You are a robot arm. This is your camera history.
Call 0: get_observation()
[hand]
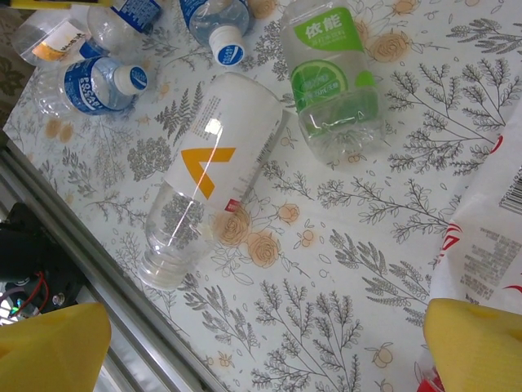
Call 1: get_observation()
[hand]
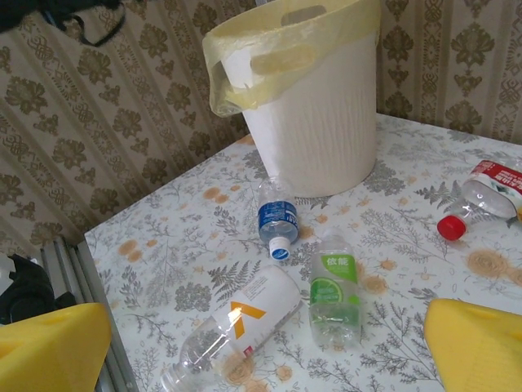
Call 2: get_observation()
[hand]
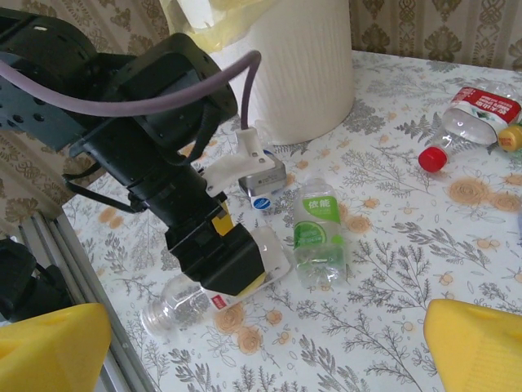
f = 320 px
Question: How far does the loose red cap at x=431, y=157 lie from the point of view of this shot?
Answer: About 408 mm.

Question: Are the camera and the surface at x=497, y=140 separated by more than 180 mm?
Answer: Yes.

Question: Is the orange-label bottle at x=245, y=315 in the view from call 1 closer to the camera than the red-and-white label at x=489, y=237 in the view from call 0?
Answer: No.

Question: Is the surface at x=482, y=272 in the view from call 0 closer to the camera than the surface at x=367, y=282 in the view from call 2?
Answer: Yes.

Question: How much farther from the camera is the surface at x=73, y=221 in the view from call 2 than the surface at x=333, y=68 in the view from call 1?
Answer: 205 mm.

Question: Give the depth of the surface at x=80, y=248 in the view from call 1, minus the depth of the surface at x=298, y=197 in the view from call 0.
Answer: 437 mm.

